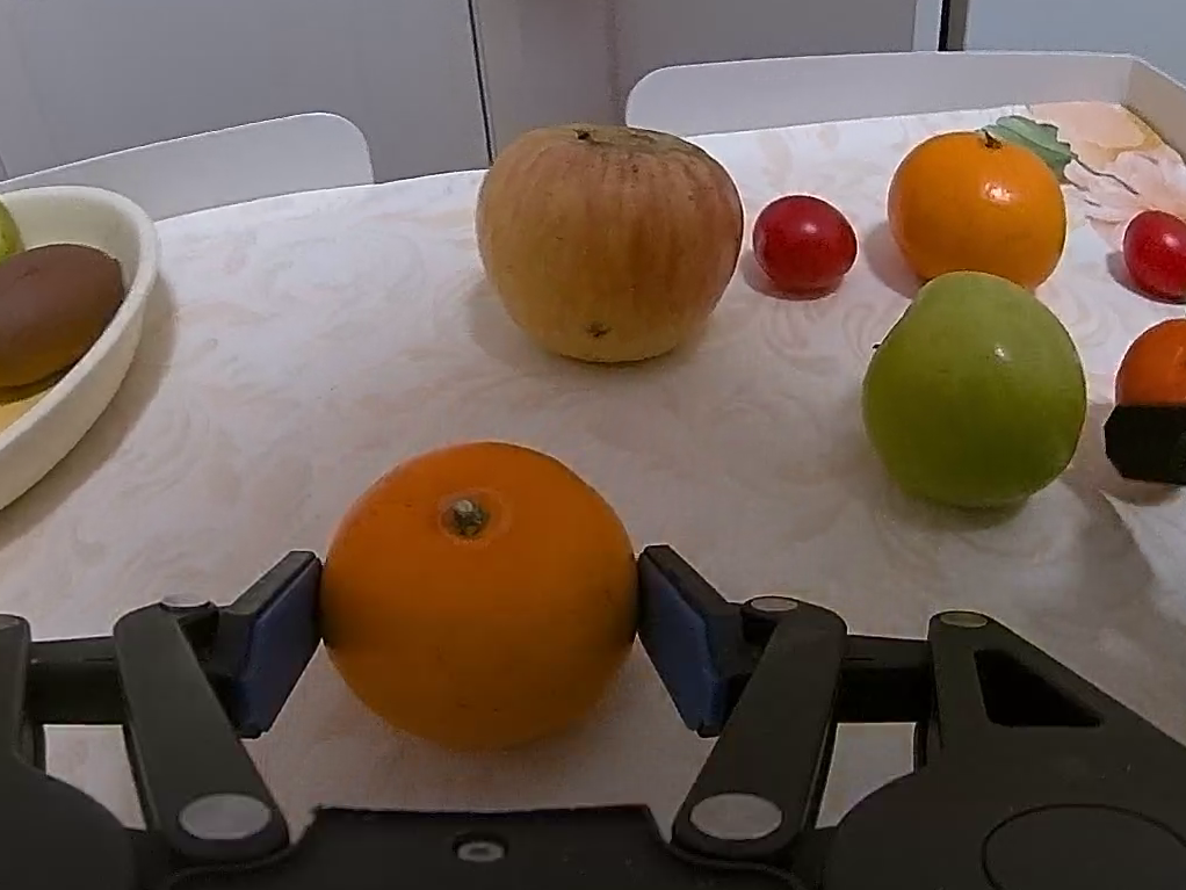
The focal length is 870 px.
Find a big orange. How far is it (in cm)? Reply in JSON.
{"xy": [477, 591], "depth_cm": 12.6}
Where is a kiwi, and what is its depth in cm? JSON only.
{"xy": [38, 308], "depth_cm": 24.2}
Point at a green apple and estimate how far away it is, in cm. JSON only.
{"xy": [973, 397], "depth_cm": 16.4}
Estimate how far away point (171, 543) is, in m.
0.210
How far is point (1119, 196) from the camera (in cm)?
29.4
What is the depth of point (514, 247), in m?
0.221
